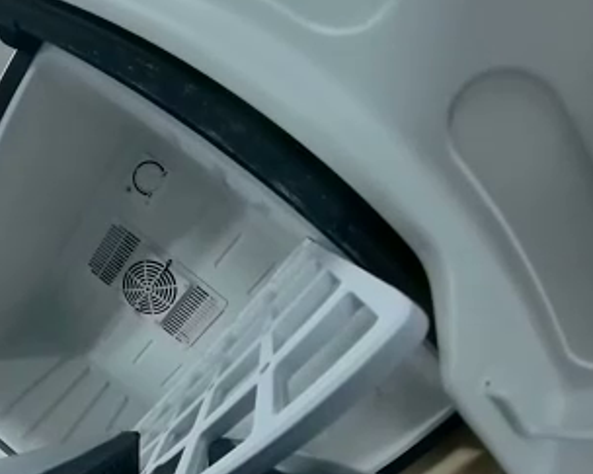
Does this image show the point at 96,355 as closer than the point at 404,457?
No

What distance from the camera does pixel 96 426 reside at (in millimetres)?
276

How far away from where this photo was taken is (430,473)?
0.23 m

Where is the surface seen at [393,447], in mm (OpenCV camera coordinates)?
(99, 176, 231)

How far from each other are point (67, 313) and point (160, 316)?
0.515 ft

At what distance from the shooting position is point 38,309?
0.32 meters

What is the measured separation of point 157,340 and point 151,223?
0.567 ft

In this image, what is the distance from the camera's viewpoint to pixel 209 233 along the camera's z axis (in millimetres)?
374

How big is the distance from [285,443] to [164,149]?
1.210 feet

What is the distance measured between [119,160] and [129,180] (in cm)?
3.0

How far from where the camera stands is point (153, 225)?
0.36 metres

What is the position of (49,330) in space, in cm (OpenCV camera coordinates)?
(-37.4, 13.8, 32.7)

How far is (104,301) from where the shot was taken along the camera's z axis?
35.2cm

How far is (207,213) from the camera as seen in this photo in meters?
0.37

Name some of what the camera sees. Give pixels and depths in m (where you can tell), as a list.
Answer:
- round fan vent (147,283): 0.362 m
- shelf (272,359)

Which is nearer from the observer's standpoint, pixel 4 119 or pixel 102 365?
pixel 4 119

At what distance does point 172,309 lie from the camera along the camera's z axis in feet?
1.22

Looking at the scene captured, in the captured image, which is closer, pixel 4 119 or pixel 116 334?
pixel 4 119
